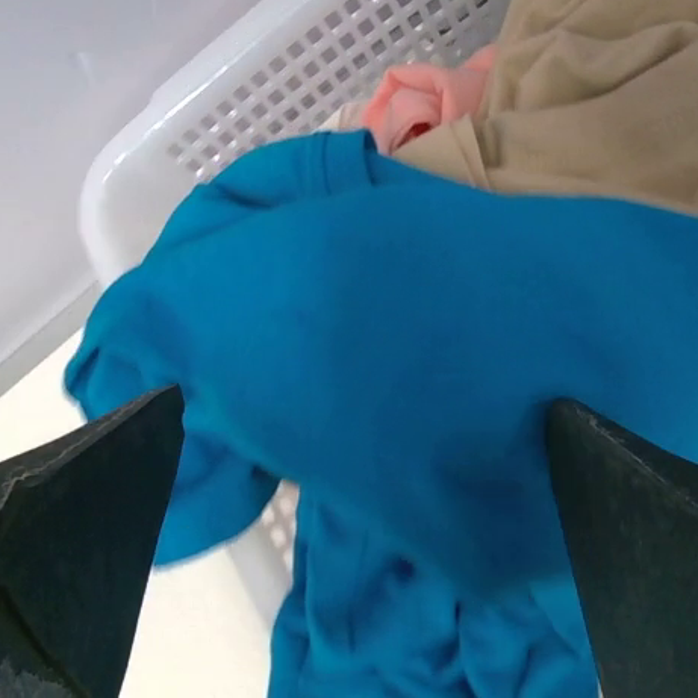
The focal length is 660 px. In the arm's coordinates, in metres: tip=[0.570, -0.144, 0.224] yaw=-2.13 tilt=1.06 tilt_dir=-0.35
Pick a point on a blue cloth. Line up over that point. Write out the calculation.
Blue cloth: at (368, 305)
Where the gripper would land: (399, 413)
Error right in the picture ≈ -0.010 m
Error up in the picture ≈ 0.031 m
Picture right, in the arm's axes = (cos(yaw), sin(yaw)) = (cos(-2.13), sin(-2.13)) = (-0.531, -0.848)
Picture up, in the arm's axes = (-sin(yaw), cos(yaw)) = (0.848, -0.531)
Move = error right × picture right + error up × picture up = -0.010 × (-0.531, -0.848) + 0.031 × (0.848, -0.531) = (0.032, -0.008) m
Goal = tip + move = (0.570, -0.144) + (0.032, -0.008) = (0.602, -0.152) m
Length of the move = √(0.032² + (-0.008)²) = 0.033 m
Already lined up (within 0.02 m)? 0.033 ≥ 0.02, so no
